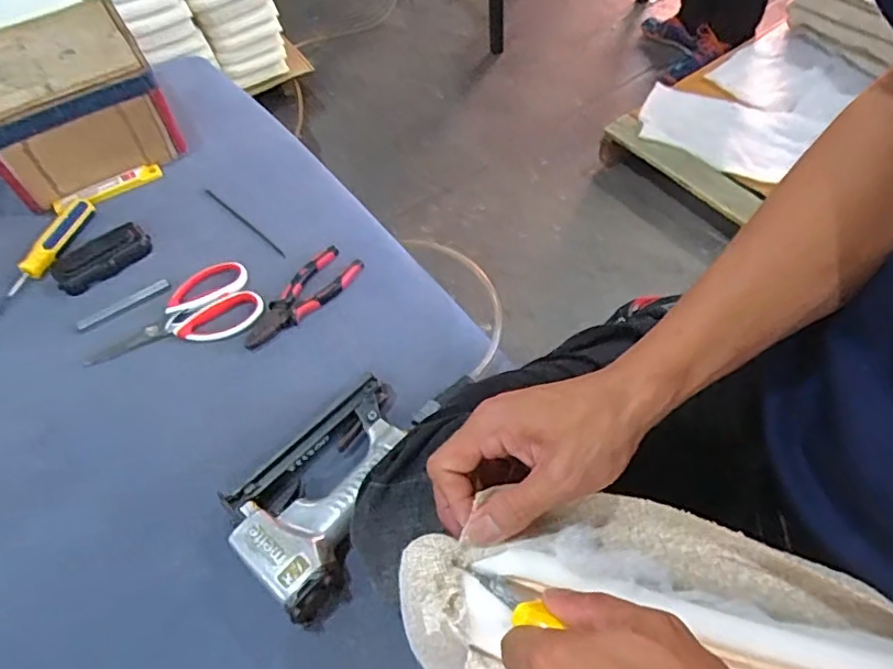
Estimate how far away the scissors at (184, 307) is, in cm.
68.0
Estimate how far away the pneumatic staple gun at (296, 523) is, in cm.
54.6
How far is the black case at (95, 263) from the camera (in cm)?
73.5
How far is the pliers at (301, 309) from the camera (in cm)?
68.7
